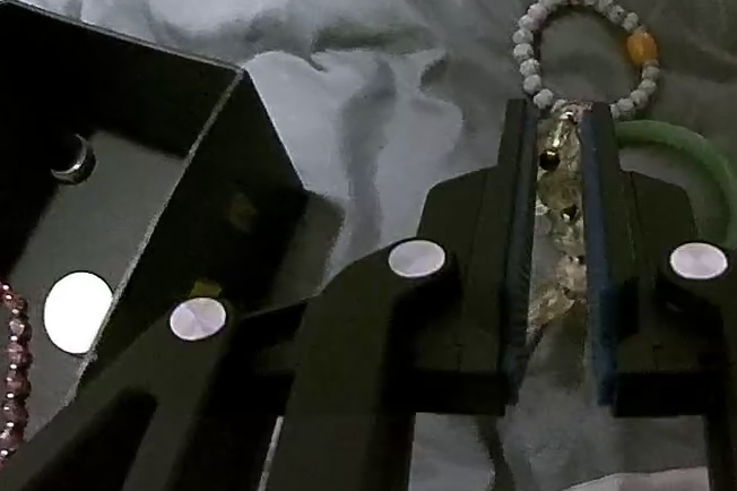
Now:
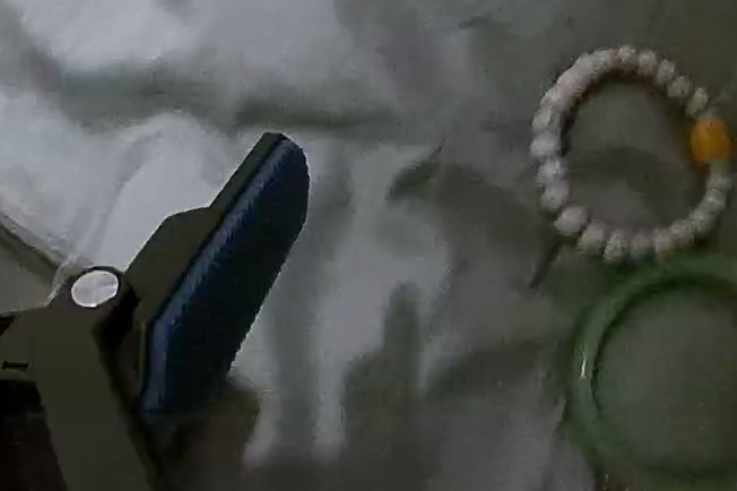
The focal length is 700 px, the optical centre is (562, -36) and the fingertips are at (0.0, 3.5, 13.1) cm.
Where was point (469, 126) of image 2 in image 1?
[469, 40]
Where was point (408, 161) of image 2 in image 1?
[430, 61]
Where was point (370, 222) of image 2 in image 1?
[408, 102]
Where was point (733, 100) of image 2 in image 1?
[657, 20]
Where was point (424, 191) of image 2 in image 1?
[442, 79]
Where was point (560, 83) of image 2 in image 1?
[529, 12]
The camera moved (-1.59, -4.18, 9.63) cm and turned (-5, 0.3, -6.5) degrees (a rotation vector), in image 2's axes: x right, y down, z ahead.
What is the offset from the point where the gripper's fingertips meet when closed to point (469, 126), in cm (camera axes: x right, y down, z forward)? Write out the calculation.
In image 1: (469, 40)
Lens distortion: small
Without the rotation = (469, 40) rotated by (5, -0.3, 6.5) degrees = (461, -32)
Disparity in y = -32 - 126 = -158 px
Pixels from centre = -32 - (-36) = 4 px
Depth = (focal length * move down - pixels from centre * move ahead) / disparity = (700 * (-4.18) - 4 * 9.63) / (-158) = (-2926 - 38.52) / (-158) = -2964.52 / (-158) = 18.8 cm
Right of the camera = (x - centre x) * depth / focal length = (469 - 562) * 18.8 / 700 = -2.5 cm
Down from the camera = (y - centre y) * depth / focal length = (126 - (-36)) * 18.8 / 700 = 4.4 cm
Offset = (right, down, depth) - fingertips = (-2.5, 4.4, 18.8) - (0.0, 3.5, 13.1) = (-2.5, 0.9, 5.7) cm
If I closed now, would that point be between the fingertips? no
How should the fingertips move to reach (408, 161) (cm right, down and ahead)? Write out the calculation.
In image 1: (430, 61)
Lens distortion: small
Without the rotation = (430, 61) rotated by (5, -0.3, 6.5) degrees = (421, -16)
Disparity in y = -16 - 161 = -177 px
Pixels from centre = -16 - (-36) = 20 px
Depth = (focal length * move down - pixels from centre * move ahead) / disparity = (700 * (-4.18) - 20 * 9.63) / (-177) = (-2926 - 192.6) / (-177) = -3118.6 / (-177) = 17.6 cm
Right of the camera: about -4.1 cm
Down from the camera: about 5.2 cm
Offset = (right, down, depth) - fingertips = (-4.1, 5.2, 17.6) - (0.0, 3.5, 13.1) = (-4.1, 1.7, 4.5) cm
If I closed now, would that point be between the fingertips? no
